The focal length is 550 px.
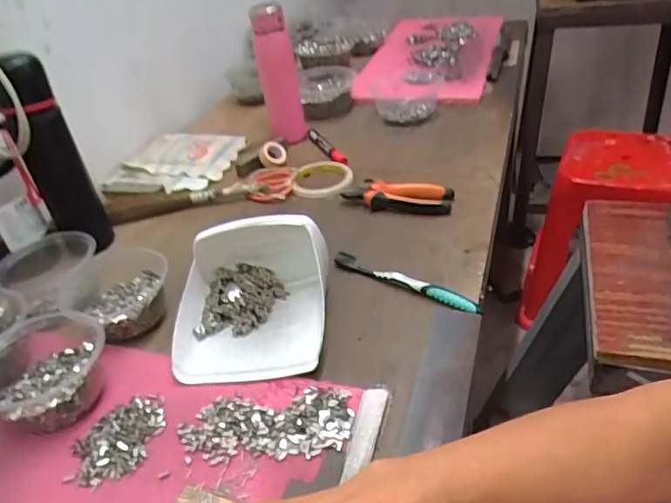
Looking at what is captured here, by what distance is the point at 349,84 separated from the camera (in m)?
1.034

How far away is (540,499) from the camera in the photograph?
33.6 centimetres

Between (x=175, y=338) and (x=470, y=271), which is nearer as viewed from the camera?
(x=175, y=338)

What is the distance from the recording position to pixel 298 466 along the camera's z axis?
0.433 meters

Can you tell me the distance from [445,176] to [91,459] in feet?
1.850

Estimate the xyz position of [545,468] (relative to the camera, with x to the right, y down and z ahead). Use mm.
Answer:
(130, 135, 338)

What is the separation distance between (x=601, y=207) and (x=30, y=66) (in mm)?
743

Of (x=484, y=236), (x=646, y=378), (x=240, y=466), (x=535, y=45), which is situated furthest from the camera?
(x=535, y=45)

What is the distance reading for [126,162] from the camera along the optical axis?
2.907 ft

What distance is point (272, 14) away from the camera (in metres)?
0.842

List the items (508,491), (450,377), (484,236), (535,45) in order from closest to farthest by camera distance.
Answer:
(508,491)
(450,377)
(484,236)
(535,45)

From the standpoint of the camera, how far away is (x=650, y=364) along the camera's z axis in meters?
0.540

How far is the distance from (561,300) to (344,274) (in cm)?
40.9

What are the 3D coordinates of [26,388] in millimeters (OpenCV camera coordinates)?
(-291, 129, 514)

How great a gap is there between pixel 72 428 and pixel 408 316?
0.334 m

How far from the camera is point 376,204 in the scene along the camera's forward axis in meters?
0.732

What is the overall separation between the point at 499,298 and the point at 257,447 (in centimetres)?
117.9

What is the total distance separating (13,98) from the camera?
0.590m

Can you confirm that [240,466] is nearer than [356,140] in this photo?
Yes

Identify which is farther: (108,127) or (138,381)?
(108,127)

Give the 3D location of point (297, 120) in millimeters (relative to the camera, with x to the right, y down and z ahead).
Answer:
(-68, -236, 981)

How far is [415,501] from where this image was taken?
1.066ft

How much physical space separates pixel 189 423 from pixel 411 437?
192 mm
